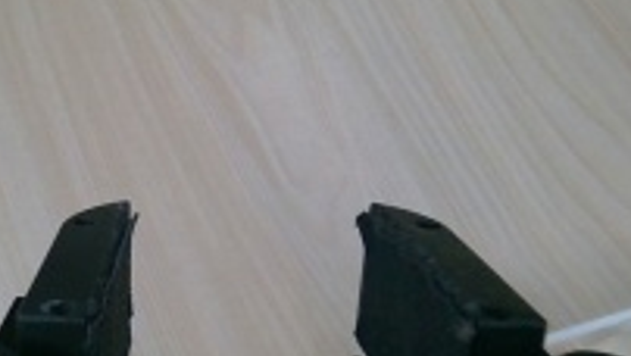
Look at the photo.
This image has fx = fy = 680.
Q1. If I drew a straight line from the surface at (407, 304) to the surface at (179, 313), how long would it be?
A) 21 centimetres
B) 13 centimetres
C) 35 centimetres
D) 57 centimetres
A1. A)

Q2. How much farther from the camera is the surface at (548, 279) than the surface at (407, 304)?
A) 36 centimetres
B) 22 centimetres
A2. B)

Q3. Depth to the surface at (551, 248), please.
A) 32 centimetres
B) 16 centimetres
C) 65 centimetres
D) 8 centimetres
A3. A)

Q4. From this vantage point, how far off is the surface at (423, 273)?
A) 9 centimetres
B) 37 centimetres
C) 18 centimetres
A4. A)

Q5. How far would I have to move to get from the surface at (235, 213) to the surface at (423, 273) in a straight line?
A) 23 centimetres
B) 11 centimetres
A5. A)

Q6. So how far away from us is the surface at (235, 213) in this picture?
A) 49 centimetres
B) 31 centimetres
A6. B)

